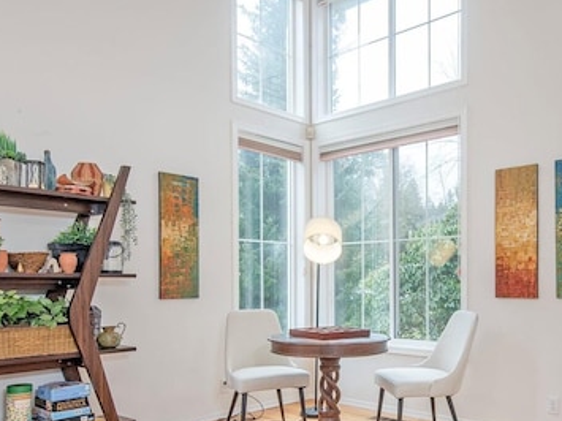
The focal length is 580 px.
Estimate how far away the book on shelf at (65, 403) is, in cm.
323.8
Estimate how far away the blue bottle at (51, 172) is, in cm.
317.6
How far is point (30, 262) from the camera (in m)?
3.090
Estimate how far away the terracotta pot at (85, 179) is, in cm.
333.2
